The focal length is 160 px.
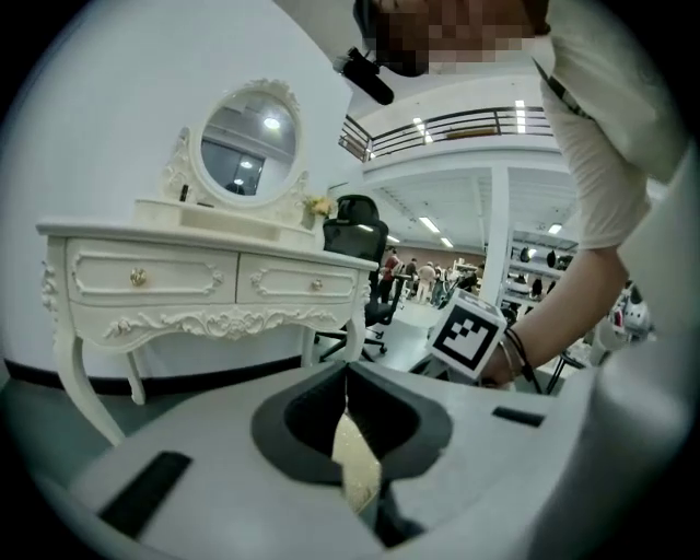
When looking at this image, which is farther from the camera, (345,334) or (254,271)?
(345,334)

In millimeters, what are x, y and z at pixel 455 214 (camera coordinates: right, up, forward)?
(2752, 1641, 3640)

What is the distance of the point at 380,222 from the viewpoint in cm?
86.2

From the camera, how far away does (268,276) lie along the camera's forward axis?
381mm

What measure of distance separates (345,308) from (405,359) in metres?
1.143

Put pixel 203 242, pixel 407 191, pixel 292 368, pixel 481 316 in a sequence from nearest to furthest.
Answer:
pixel 481 316
pixel 203 242
pixel 292 368
pixel 407 191

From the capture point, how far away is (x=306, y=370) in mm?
90

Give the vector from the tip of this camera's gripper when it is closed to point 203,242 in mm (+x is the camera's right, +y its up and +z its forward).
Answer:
(-292, 125, 148)

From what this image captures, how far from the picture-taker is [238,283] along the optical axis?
0.340 m

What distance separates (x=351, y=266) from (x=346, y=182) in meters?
3.381

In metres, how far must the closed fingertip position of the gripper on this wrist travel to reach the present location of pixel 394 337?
1.943

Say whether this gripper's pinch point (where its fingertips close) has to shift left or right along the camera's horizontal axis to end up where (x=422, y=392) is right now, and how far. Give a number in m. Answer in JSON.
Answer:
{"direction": "right", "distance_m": 0.027}

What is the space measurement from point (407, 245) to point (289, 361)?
5.240 meters

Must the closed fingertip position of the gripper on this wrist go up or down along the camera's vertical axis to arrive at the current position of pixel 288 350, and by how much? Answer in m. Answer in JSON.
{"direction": "down", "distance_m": 0.394}

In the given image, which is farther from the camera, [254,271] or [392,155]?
[392,155]

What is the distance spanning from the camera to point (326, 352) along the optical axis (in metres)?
1.119

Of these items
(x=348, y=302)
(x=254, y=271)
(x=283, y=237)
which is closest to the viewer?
(x=254, y=271)

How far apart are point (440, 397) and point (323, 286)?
442 mm

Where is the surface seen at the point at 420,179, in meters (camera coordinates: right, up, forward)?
(1.240, 1.703, 2.451)

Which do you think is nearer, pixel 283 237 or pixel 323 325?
pixel 323 325

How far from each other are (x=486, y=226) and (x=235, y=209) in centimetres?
531.9

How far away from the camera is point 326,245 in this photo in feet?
3.300

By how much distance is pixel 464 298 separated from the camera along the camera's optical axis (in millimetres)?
158

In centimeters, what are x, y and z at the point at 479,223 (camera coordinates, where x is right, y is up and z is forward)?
(336.8, 141.4, 345.3)

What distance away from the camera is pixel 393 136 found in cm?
284.1

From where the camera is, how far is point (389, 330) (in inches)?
80.52

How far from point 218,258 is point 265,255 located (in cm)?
10.6
